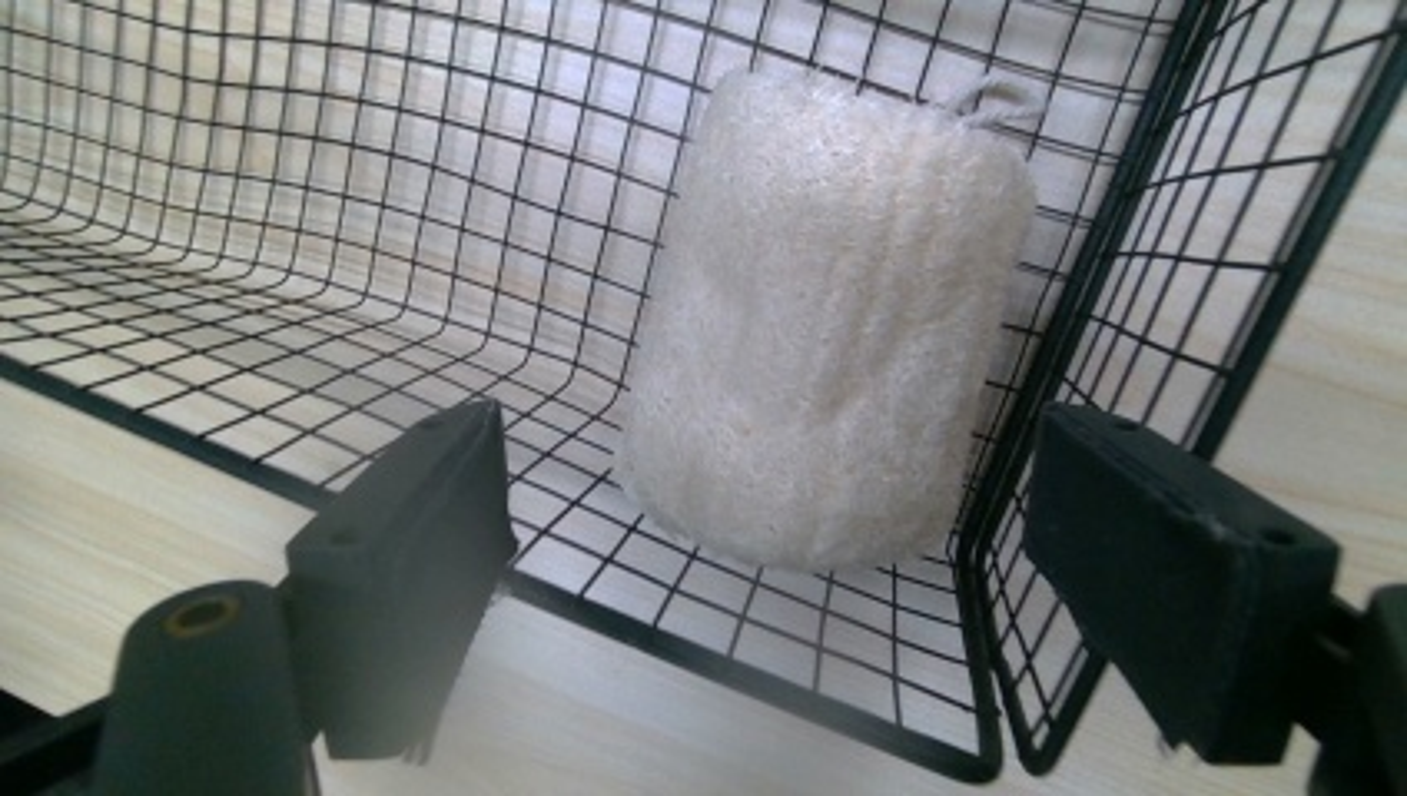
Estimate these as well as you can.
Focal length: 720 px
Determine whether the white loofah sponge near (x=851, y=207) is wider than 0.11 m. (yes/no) No
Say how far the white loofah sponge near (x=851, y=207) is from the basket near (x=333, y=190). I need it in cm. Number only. 16.1
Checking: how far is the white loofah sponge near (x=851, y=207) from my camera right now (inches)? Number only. 4.3
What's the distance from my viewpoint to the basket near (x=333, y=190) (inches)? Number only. 8.0
